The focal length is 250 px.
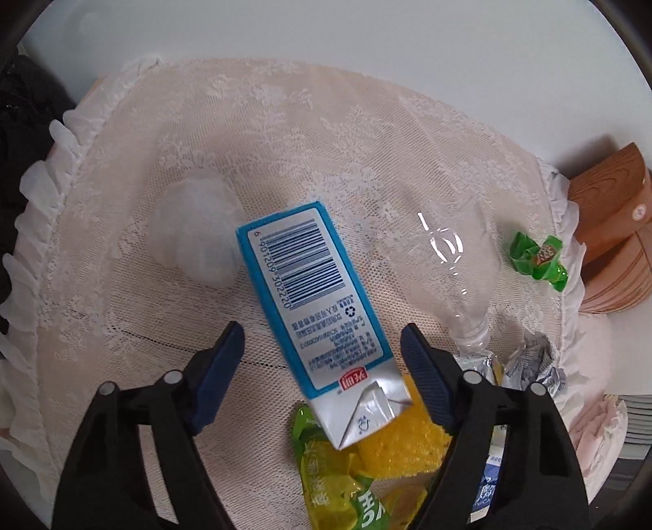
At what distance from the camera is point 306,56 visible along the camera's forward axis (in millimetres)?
199

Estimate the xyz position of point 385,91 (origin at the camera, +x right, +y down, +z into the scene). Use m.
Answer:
(0.068, -0.183, 0.213)

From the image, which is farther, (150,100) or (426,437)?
(150,100)

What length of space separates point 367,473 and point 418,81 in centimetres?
35.5

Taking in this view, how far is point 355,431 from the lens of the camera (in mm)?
88

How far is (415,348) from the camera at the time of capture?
96 millimetres

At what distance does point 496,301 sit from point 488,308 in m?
0.014

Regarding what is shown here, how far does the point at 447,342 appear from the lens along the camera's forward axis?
0.168m

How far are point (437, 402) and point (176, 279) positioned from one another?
16.1 cm

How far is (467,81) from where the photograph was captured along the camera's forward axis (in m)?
0.188

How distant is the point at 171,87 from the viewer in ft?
0.579

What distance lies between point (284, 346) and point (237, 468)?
0.121 metres

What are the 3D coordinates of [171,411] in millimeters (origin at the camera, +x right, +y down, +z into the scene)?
(-43, 42, 54)

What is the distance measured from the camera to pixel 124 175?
0.152 metres

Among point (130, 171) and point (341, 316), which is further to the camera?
point (130, 171)

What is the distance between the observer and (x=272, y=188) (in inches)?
6.72

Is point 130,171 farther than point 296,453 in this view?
Yes
